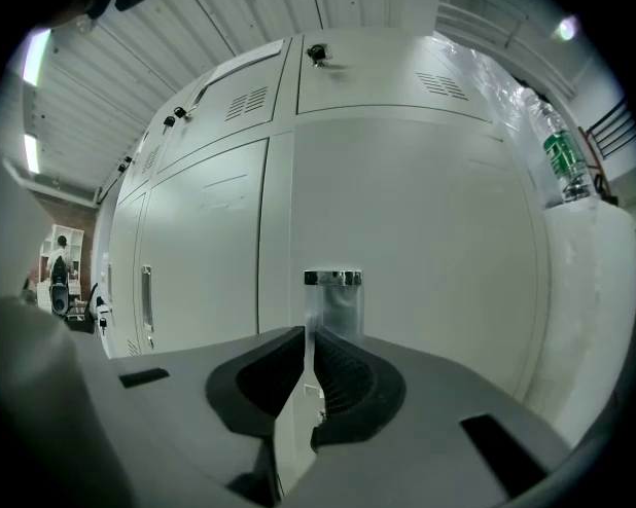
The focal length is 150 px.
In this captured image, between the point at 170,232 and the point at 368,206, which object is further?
the point at 170,232

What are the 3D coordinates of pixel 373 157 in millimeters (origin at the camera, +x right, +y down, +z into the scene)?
(50, -87, 123)

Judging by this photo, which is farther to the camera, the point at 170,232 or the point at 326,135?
the point at 170,232

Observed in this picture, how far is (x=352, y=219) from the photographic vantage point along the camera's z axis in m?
0.12

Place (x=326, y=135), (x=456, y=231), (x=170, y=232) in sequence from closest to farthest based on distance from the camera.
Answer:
(x=456, y=231)
(x=326, y=135)
(x=170, y=232)

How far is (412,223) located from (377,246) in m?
0.04

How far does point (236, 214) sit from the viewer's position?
143mm

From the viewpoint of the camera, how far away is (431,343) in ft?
0.32

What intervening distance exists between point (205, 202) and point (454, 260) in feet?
0.84

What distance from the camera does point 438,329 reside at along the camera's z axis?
3.89 inches

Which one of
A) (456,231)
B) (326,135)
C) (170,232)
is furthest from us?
(170,232)

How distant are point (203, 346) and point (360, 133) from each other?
283 mm

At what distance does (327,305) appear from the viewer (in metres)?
0.12

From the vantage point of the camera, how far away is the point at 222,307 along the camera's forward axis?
13.5 centimetres

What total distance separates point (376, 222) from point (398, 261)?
0.04 m

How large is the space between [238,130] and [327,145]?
13.4cm

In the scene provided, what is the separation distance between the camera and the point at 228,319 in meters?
0.13

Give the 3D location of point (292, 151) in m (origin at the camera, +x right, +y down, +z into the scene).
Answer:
(-0.025, -0.104, 0.139)

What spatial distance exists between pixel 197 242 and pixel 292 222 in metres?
0.12

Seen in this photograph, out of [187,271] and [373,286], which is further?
[187,271]

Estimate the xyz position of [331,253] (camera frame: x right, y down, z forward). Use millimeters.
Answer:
(11, 0, 121)

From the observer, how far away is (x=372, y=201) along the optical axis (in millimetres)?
119

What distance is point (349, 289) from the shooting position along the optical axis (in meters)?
0.12
